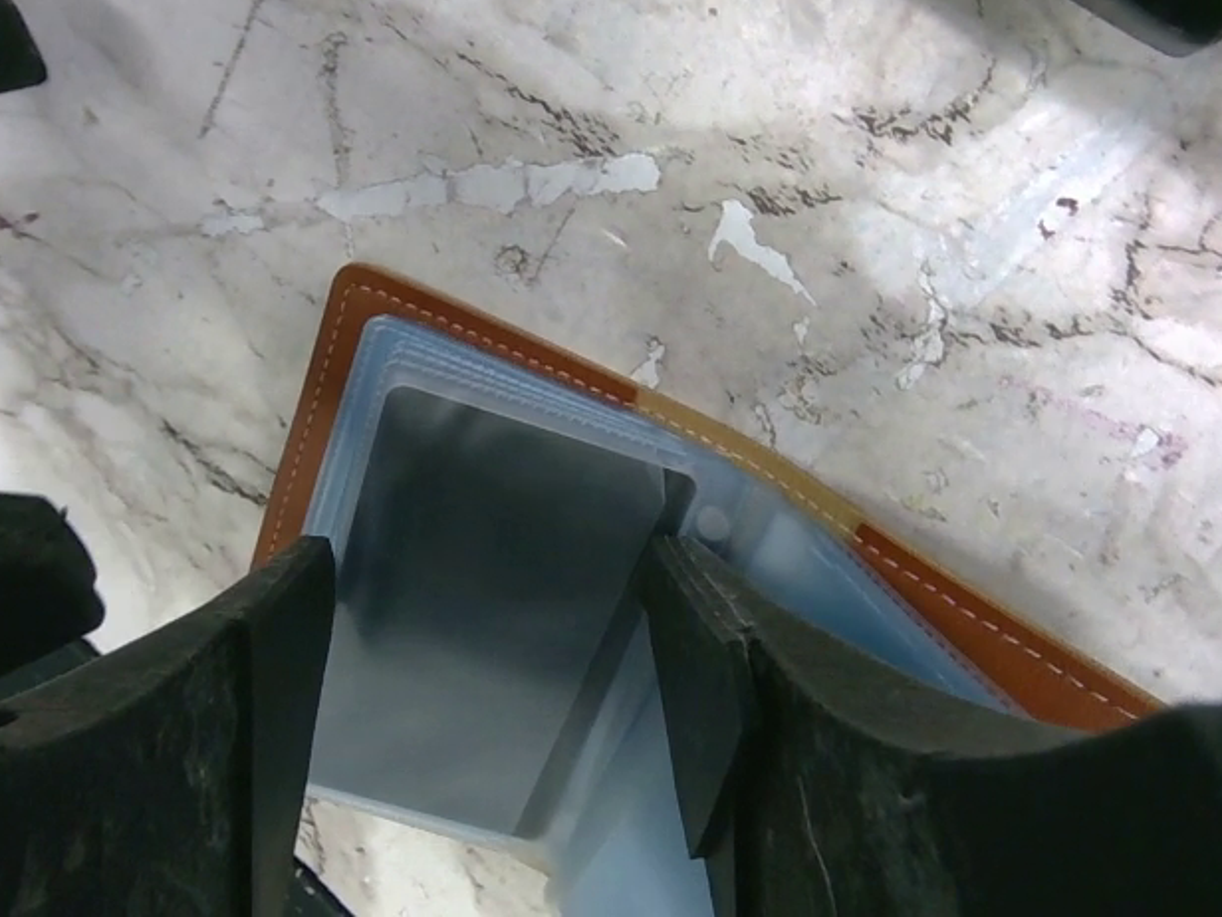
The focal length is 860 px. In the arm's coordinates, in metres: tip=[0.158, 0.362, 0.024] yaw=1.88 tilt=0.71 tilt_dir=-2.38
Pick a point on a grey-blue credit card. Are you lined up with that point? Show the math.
Grey-blue credit card: at (500, 562)
Going straight down, the gripper lands at: (494, 552)
Offset right in the image ≈ 0.001 m
Offset up in the image ≈ -0.001 m
Image right, in the arm's axes = (cos(yaw), sin(yaw)) = (cos(1.88), sin(1.88)) = (-0.304, 0.953)
Image up, in the arm's axes = (-sin(yaw), cos(yaw)) = (-0.953, -0.304)
Move = offset right · image right + offset up · image up = 0.001 · (-0.304, 0.953) + (-0.001) · (-0.953, -0.304) = (0.001, 0.001) m
Target = tip + move = (0.158, 0.362) + (0.001, 0.001) = (0.159, 0.363) m
Distance to move = √(0.001² + 0.001²) = 0.001 m
Lined up (within 0.02 m)? 0.001 < 0.02, so yes
